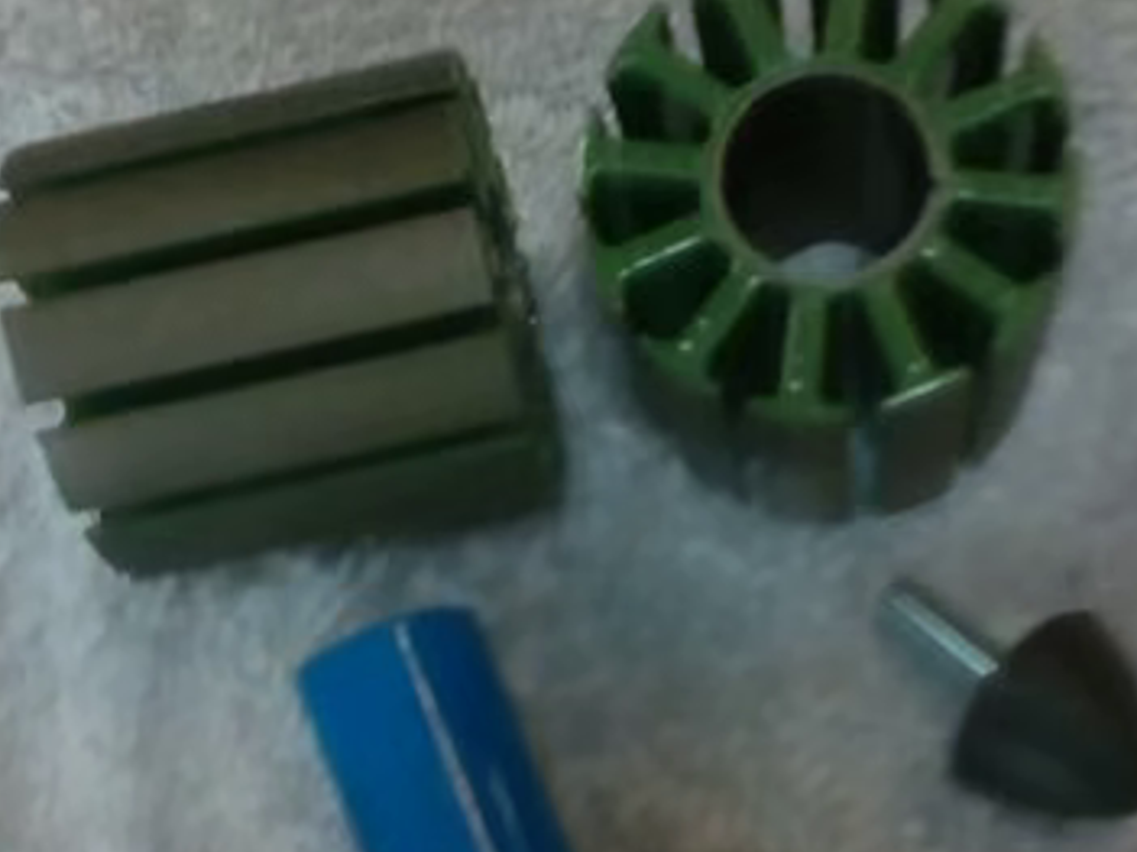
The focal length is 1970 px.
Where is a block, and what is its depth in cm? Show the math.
Location: (273, 309)
Edge pixels: (221, 102), (316, 542)
Span in the image = √((316 − 221)² + (542 − 102)²) = 450 px
True span ≈ 3.9 cm
Depth = focal length × true span / span in the image = 1970 × 3.9 / 450 = 17.1 cm
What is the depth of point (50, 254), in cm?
16.4
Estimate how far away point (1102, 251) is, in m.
0.194
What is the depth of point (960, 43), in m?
0.159
